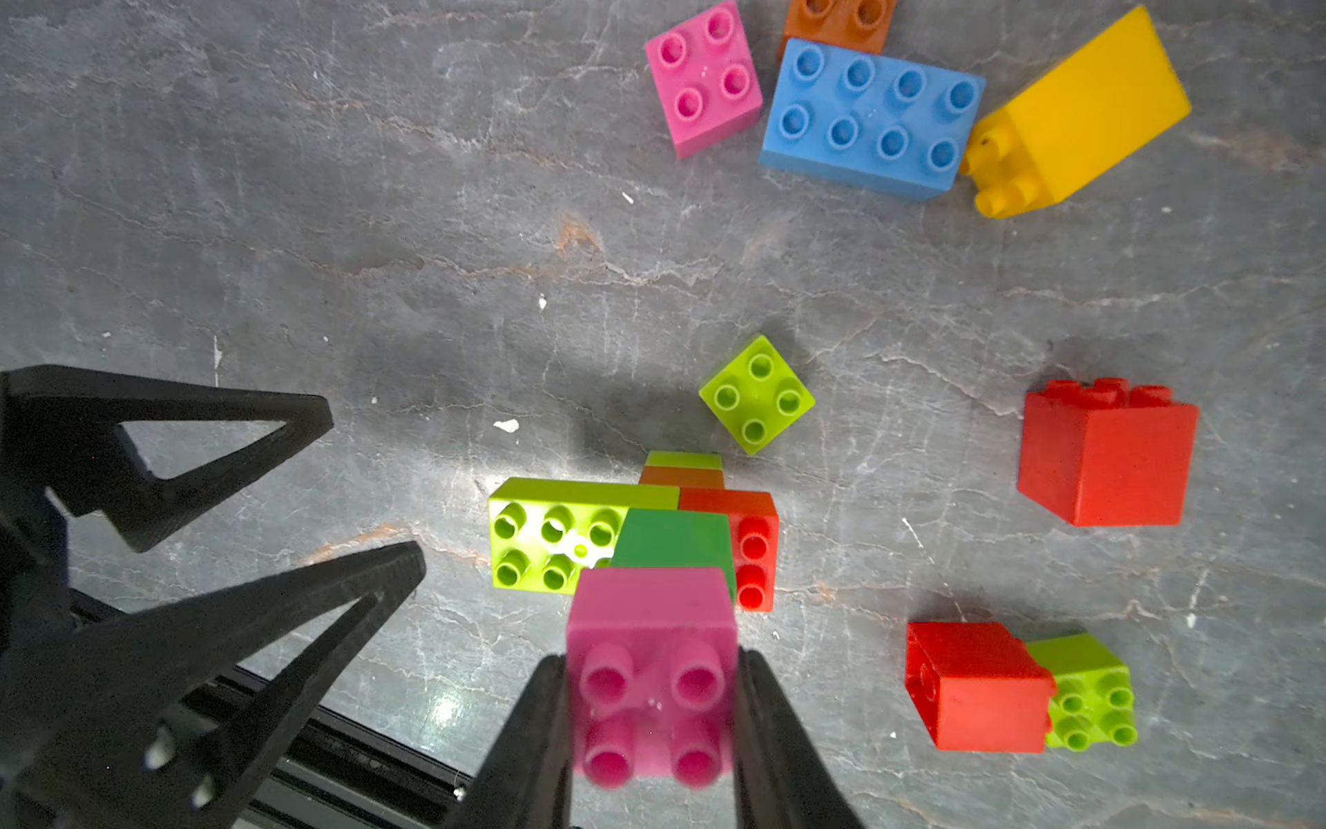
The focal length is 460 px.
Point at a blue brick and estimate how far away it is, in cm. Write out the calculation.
Location: (867, 114)
Edge pixels: (773, 98), (967, 143)
Apparent span = √((967 - 773)² + (143 - 98)²) = 199 px
Actual span ≈ 6.3 cm
Depth = focal length · actual span / apparent span = 460 · 6.3 / 199 = 14.6 cm
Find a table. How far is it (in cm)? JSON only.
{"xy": [287, 180], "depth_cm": 19.9}
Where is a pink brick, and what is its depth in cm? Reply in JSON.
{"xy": [648, 611], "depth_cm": 8.7}
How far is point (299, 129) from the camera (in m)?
0.194
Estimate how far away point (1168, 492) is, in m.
0.153
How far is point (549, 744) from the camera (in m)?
0.071
